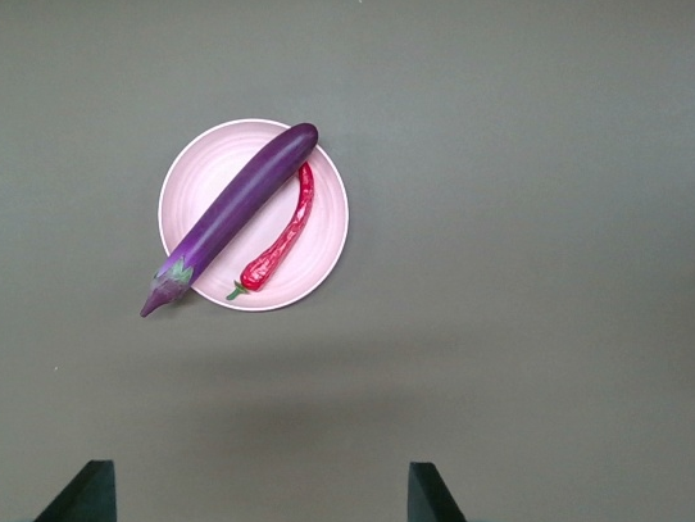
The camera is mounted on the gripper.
1. how wide would u say the eggplant near (235, 217) is
Give it in cm. Leave out the unit.
3.6
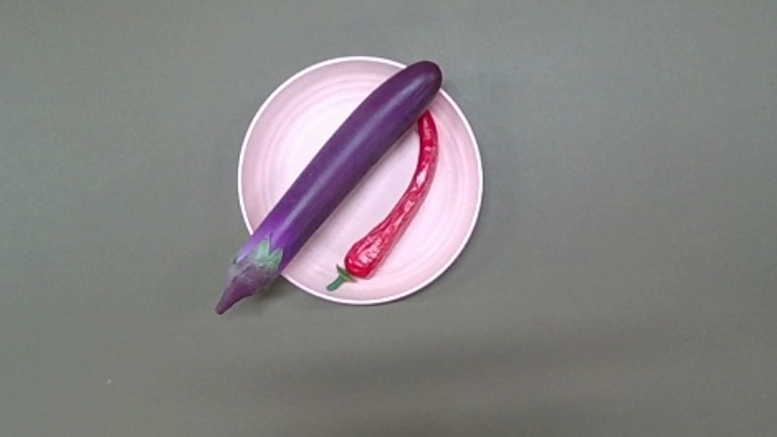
2. how wide would u say the long purple eggplant near (344, 172) is
Give it in cm. Leave out the unit.
3.5
